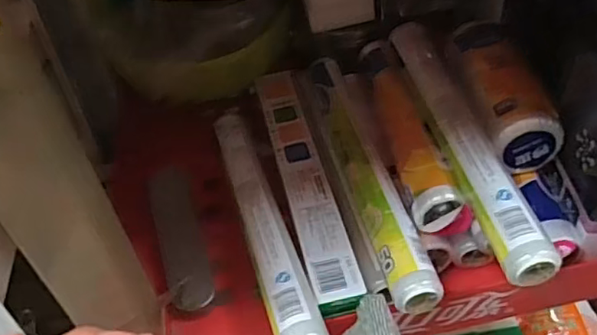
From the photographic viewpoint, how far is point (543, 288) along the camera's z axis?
502mm

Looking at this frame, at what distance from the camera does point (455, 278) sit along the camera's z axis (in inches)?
19.75

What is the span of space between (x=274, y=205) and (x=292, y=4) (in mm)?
256

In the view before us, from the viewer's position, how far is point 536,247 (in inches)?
15.59

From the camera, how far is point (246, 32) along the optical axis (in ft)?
1.968

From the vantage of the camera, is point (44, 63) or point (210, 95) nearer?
point (210, 95)

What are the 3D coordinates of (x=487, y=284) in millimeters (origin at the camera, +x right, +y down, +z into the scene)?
(156, 97, 488)

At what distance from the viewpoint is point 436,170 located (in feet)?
1.583

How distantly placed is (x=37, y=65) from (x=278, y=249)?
403 mm

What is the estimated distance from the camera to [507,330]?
2.455 feet

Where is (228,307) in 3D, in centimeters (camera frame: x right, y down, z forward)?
(-6.0, 12.1, 50.7)

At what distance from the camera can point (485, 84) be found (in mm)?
548

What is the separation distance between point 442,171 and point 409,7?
0.668 feet

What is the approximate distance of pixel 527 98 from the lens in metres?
0.523

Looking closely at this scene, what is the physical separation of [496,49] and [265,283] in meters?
0.305

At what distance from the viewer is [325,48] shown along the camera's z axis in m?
0.660

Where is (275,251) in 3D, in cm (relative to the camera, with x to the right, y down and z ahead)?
(-1.8, 6.7, 47.4)

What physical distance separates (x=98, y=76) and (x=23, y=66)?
0.272ft

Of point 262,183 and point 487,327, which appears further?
point 487,327

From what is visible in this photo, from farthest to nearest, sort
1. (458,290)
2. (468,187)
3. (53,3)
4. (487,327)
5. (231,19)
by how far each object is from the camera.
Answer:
(487,327) → (53,3) → (231,19) → (458,290) → (468,187)

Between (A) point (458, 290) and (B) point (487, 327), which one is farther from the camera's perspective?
(B) point (487, 327)

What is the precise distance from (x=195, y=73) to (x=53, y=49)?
0.232 meters

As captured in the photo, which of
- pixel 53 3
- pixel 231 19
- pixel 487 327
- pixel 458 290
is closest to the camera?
pixel 458 290
